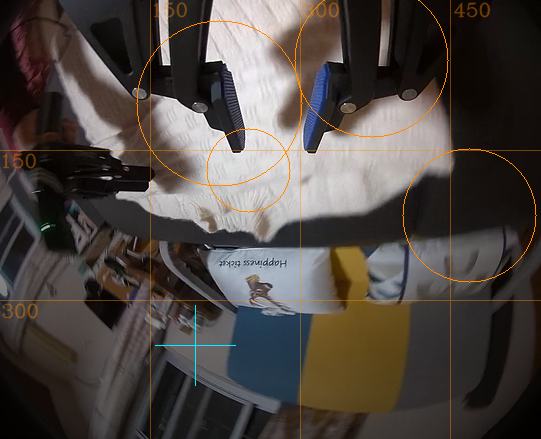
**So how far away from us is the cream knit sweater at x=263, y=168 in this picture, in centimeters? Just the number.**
18.6

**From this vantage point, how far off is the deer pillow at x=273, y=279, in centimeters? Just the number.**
64.7

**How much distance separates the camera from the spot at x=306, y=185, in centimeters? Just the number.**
19.4

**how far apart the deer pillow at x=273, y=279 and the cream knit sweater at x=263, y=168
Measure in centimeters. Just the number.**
54.1

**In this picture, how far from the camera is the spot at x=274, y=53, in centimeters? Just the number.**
11.8

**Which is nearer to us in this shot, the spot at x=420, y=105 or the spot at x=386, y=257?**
spot at x=420, y=105

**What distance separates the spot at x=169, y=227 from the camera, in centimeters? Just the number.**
41.0

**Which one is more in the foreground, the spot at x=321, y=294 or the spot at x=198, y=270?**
spot at x=321, y=294

